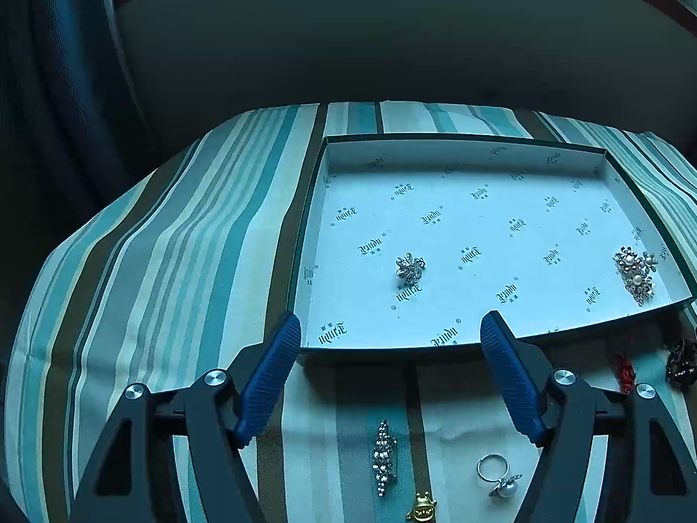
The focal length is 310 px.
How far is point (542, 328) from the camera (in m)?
0.189
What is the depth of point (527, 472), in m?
0.128
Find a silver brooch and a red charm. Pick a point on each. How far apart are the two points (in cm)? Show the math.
Silver brooch: pixel (409, 269), depth ~ 21.3 cm
Red charm: pixel (626, 376), depth ~ 14.9 cm
Difference across the image ~ 16.7 cm
Depth difference = 21.3 - 14.9 = 6.4 cm
Distance = sqrt(difference across the image**2 + depth difference**2) = sqrt(16.7**2 + 6.4**2) = 17.9 cm
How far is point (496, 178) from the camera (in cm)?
29.6
